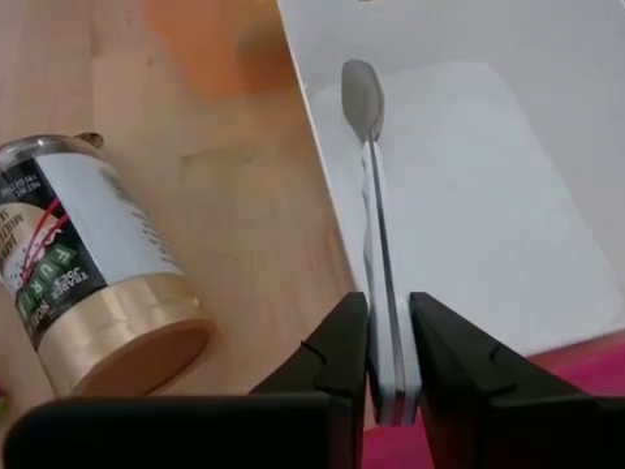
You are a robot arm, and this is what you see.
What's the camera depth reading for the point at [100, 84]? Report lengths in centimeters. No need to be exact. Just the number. 28
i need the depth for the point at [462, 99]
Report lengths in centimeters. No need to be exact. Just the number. 24
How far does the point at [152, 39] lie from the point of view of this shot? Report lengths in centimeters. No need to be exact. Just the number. 29
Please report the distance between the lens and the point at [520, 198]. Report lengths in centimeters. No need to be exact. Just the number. 21
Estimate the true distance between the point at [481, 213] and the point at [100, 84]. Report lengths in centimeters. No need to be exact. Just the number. 25
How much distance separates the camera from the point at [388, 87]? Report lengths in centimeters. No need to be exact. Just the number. 25
